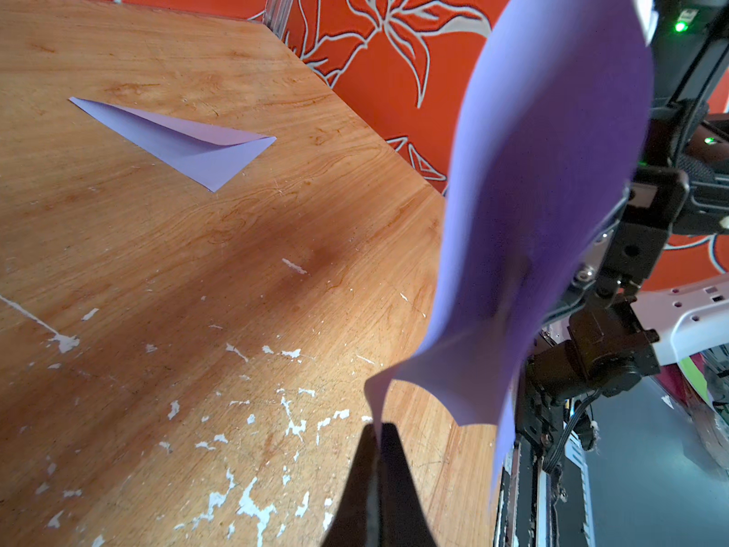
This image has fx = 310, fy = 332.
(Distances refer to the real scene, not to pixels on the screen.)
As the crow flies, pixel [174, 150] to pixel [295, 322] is two hundred nineteen millimetres.
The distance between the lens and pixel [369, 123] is six hundred ninety-eight millimetres.
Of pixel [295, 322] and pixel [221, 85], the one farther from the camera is pixel [221, 85].
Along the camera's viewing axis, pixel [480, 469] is three hundred three millimetres out.
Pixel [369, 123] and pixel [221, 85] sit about three hundred forty-seven millimetres from each other.
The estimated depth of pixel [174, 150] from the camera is three hundred thirty-three millimetres.
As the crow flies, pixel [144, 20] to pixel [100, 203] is three hundred thirty-seven millimetres.
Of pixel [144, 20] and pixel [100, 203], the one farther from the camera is pixel [144, 20].
